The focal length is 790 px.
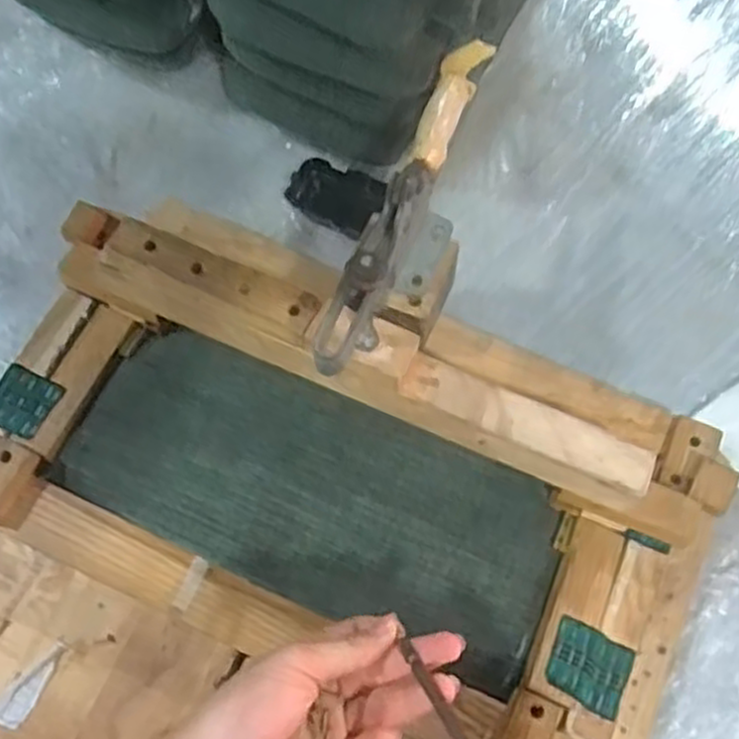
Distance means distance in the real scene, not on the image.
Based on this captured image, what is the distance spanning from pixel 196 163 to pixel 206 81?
0.283 feet

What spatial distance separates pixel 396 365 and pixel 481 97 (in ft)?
1.212

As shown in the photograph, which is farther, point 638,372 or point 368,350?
point 638,372

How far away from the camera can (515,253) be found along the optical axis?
2.298 ft

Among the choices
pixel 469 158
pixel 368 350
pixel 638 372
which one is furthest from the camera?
pixel 469 158

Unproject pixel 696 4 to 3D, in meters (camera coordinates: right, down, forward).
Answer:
(0.328, -0.366, 0.792)

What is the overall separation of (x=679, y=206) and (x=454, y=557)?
0.390m

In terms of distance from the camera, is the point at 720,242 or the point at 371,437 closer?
the point at 371,437

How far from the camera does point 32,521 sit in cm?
57.2

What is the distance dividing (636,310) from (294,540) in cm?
35.5

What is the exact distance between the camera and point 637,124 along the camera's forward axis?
29.25 inches

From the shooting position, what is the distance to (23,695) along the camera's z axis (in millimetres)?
577

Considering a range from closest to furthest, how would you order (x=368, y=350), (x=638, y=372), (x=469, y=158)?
(x=368, y=350), (x=638, y=372), (x=469, y=158)

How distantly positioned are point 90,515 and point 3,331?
8.30 inches

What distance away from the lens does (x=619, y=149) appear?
0.736 m

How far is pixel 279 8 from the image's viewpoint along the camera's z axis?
60.1 cm

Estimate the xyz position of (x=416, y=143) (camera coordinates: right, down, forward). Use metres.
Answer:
(0.030, -0.147, 0.512)

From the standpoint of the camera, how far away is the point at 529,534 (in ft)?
1.858

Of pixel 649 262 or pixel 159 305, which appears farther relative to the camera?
pixel 649 262

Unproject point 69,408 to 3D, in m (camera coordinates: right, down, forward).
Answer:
(-0.228, 0.030, 0.600)

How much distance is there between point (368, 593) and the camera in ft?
1.760

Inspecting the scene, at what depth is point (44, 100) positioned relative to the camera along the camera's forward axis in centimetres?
75.3

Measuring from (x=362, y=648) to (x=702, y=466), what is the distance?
0.937ft
